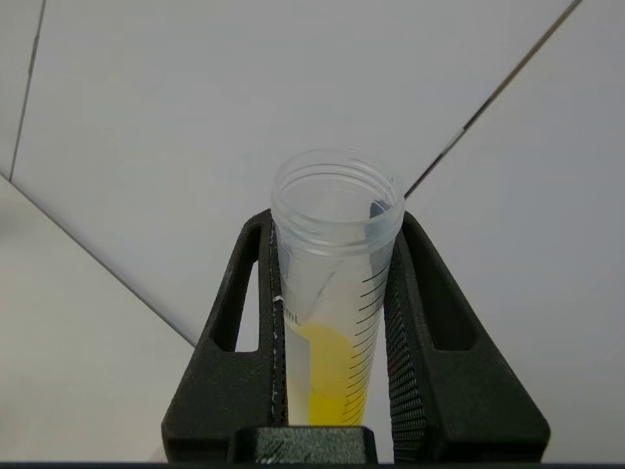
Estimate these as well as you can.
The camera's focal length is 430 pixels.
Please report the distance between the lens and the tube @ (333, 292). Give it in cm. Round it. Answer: 11 cm.
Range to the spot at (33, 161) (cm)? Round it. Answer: 51 cm.
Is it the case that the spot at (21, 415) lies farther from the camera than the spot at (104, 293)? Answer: No.
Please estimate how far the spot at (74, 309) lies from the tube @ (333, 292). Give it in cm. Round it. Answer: 44 cm.
